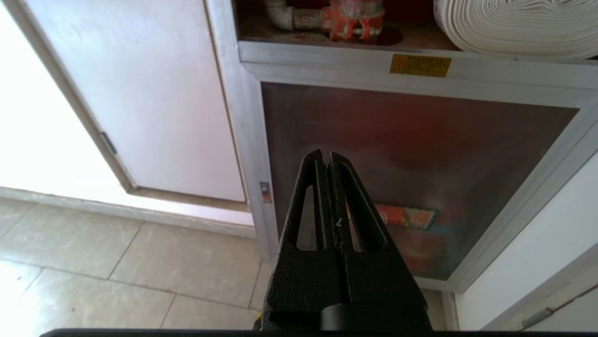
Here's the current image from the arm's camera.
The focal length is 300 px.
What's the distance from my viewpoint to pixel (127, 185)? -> 125.3 centimeters.
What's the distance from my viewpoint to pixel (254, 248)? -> 129.1 centimeters.
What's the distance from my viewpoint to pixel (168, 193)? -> 126.0 centimeters.
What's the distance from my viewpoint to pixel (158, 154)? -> 109.8 centimeters.
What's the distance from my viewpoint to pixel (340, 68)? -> 50.9 centimeters.
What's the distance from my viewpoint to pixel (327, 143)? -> 63.9 centimeters.
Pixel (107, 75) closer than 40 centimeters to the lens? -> No.
